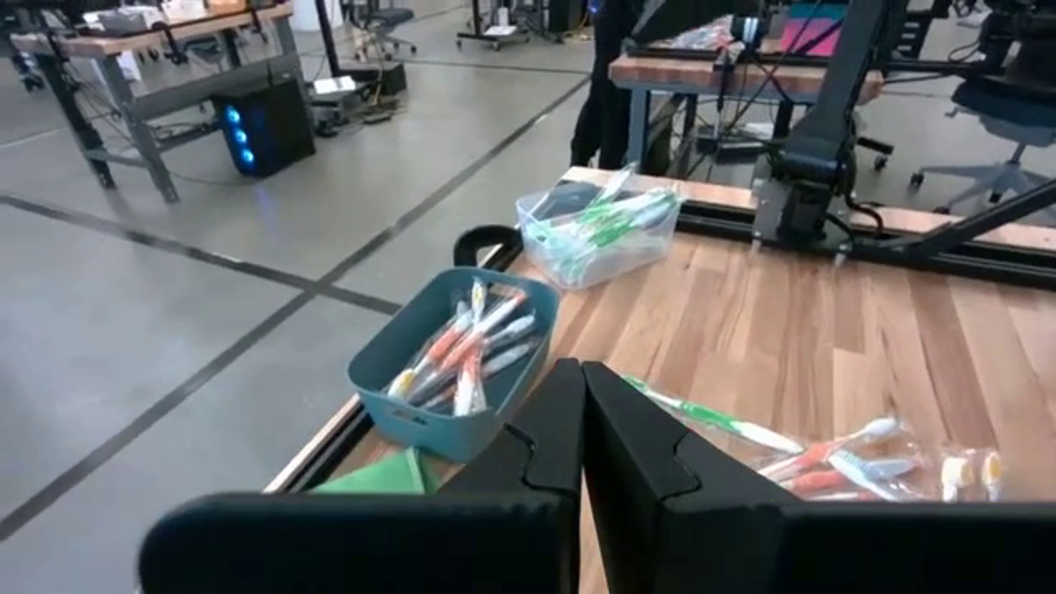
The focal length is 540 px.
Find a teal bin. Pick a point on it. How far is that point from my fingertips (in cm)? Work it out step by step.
Where the fingertips would meet: pixel (580, 394), depth: about 11.0 cm
Teal bin: pixel (452, 438), depth: about 44.9 cm
Ahead = object depth - fingertip depth = 44.9 - 11.0 = 33.9 cm
Right of the fingertips: about -7.6 cm
Down from the fingertips: about 9.6 cm
Distance = sqrt(ahead^2 + right^2 + down^2) = sqrt(33.9^2 + (-7.6)^2 + 9.6^2) = 36.0 cm
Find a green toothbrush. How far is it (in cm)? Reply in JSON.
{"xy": [746, 429], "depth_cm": 49.6}
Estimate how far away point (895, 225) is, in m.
0.76
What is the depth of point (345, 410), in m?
0.52
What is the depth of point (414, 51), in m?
5.54
